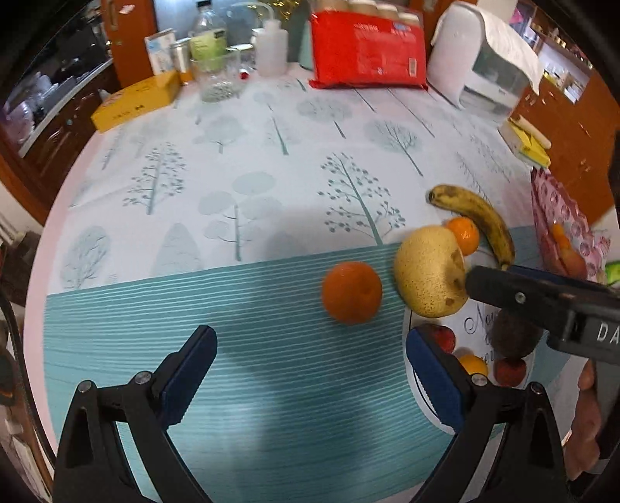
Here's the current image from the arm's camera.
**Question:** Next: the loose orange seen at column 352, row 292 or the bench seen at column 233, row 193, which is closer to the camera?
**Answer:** The loose orange.

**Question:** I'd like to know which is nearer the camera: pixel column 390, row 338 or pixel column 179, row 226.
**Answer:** Pixel column 390, row 338.

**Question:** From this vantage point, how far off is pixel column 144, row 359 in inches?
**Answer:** 6.0 inches.

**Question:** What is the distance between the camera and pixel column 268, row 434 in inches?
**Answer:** 5.6 inches.

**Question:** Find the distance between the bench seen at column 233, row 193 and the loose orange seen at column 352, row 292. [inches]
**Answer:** 6.2 inches.

